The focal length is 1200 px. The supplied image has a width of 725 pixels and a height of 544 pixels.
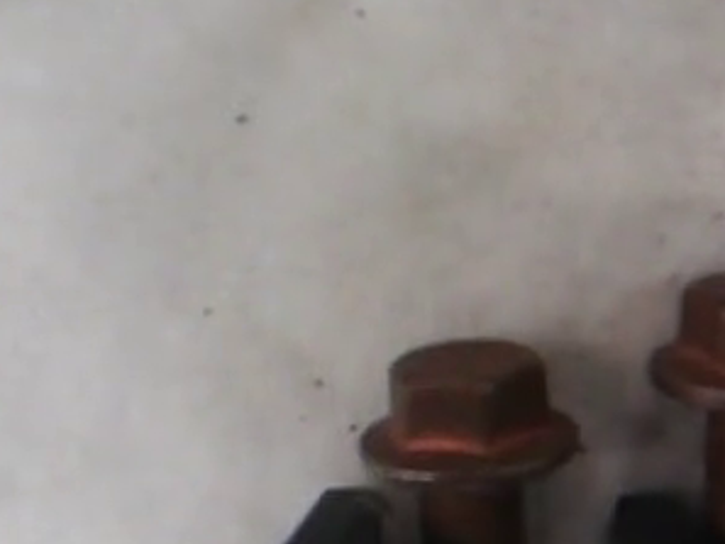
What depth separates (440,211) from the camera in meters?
0.119

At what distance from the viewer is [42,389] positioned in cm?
12.8

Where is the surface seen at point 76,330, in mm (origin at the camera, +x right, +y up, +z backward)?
(-29, -6, -127)

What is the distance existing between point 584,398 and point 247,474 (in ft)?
0.116

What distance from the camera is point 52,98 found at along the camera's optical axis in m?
0.124

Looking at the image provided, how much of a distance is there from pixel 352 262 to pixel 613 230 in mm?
26

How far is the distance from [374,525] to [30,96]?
0.056 m

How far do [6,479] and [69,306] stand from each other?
2.0 cm

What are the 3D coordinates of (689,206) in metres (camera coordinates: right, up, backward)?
(0.032, 0.006, -0.115)

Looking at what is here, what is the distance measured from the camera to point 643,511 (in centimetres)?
10.8

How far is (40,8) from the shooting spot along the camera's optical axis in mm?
123

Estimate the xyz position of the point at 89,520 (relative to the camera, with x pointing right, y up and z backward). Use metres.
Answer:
(-0.028, -0.026, -0.129)

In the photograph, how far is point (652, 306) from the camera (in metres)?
0.116

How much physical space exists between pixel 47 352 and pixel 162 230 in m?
0.018

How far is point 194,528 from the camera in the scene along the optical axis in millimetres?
127

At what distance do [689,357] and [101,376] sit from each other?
6.0 cm

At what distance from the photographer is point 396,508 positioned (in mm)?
123

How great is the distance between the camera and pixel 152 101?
0.401ft
